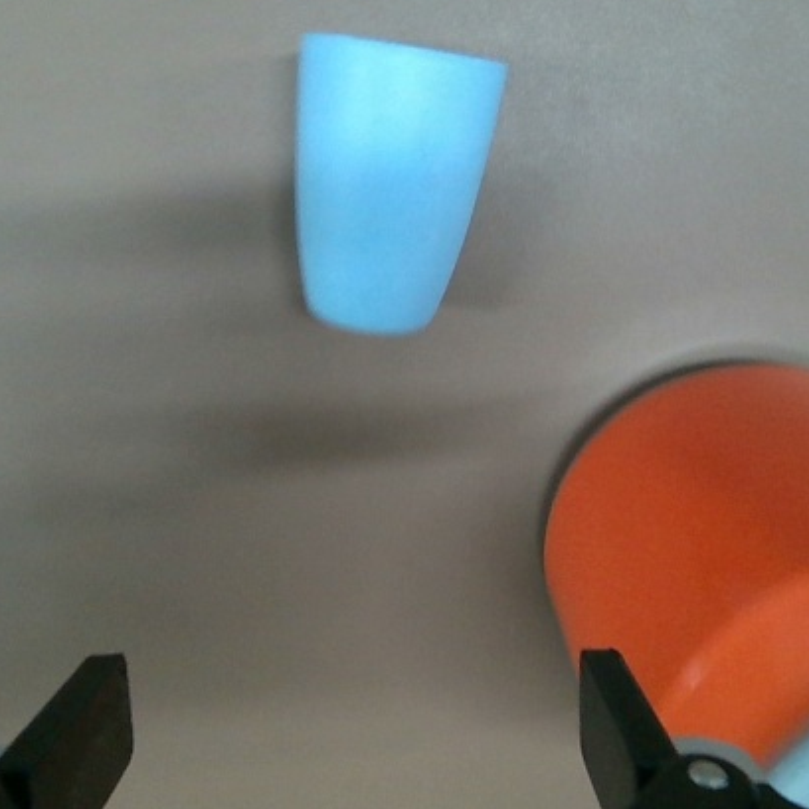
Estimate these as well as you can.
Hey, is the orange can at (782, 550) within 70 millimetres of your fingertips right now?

no

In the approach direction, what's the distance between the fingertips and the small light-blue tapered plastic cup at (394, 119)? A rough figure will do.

13 centimetres

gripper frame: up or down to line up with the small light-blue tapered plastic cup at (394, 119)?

up

